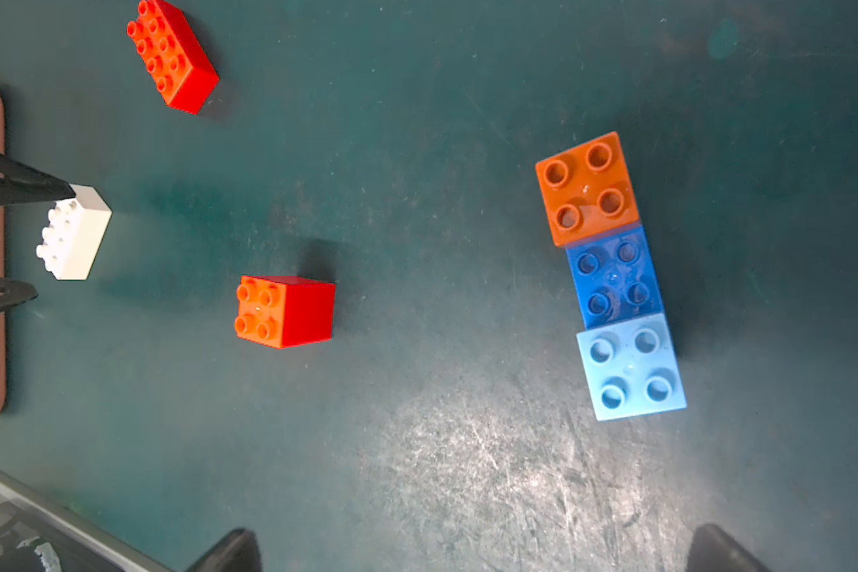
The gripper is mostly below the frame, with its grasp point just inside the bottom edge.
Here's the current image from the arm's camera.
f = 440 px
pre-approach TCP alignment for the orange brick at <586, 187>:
Right by 5 centimeters; up by 5 centimeters
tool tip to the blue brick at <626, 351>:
10 centimeters
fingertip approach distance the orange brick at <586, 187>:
10 centimeters
